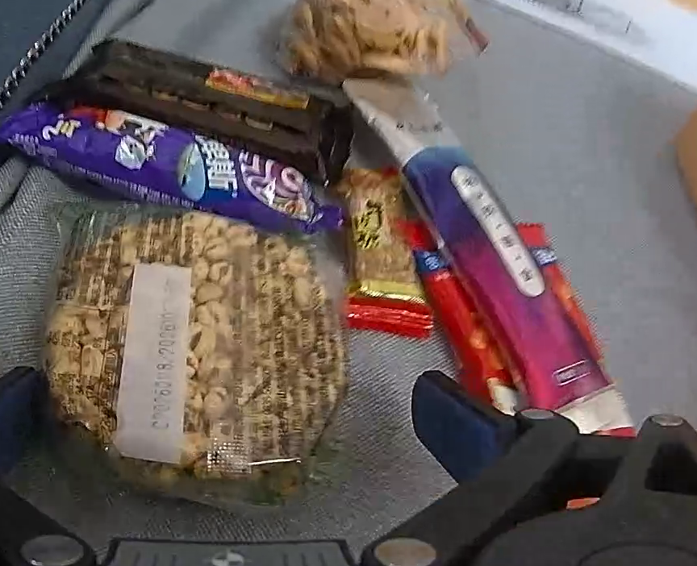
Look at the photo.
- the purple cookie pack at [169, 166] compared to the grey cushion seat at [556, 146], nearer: purple cookie pack
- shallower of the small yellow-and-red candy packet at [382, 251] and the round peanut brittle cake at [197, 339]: round peanut brittle cake
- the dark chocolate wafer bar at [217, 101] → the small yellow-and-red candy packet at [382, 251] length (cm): 8.5
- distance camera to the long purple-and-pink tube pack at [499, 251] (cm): 19.3
